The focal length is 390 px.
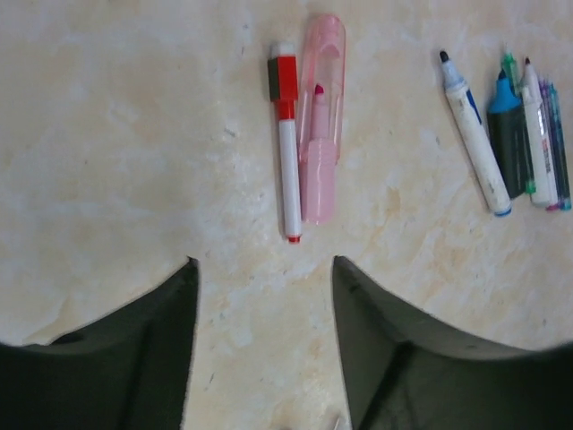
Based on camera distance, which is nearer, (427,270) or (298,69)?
(298,69)

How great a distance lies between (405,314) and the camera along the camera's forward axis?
9.3cm

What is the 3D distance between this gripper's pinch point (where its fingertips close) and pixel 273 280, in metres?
0.09

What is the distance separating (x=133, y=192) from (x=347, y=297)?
0.12m

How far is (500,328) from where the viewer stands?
35.6 cm

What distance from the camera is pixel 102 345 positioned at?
0.214 ft

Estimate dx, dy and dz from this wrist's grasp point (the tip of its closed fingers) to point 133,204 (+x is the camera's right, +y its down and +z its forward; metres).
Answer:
(-0.070, -0.025, 0.043)

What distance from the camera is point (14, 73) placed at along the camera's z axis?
6.32 inches

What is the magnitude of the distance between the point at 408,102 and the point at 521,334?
258 mm

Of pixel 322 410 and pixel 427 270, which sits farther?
pixel 427 270

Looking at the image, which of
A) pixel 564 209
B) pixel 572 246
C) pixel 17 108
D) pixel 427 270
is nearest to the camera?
pixel 17 108

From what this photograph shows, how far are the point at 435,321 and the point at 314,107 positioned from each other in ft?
0.52

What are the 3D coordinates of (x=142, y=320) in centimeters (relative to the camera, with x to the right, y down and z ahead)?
(-3.2, 2.4, 8.5)

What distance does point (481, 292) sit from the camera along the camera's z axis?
33.4cm

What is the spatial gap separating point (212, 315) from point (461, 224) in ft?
0.68

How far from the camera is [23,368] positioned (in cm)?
4.3

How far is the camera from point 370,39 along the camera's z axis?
9.54 inches

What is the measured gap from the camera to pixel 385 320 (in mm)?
91

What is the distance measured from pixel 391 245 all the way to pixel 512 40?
0.608ft

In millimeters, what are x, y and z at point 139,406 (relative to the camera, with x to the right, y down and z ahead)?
(-31, 40, 79)

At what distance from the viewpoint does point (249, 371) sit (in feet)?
0.79

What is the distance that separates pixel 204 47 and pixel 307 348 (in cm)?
19.4

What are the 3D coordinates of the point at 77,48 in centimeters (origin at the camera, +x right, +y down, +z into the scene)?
(-9.5, -7.5, 17.0)

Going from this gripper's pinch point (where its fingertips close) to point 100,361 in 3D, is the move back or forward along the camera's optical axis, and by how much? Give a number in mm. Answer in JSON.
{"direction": "back", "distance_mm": 89}

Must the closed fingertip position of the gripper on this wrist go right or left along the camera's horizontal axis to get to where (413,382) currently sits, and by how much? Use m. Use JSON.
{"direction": "right", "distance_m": 0.032}

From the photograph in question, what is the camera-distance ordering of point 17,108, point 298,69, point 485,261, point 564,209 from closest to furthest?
point 17,108 → point 298,69 → point 485,261 → point 564,209

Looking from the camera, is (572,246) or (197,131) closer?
(197,131)
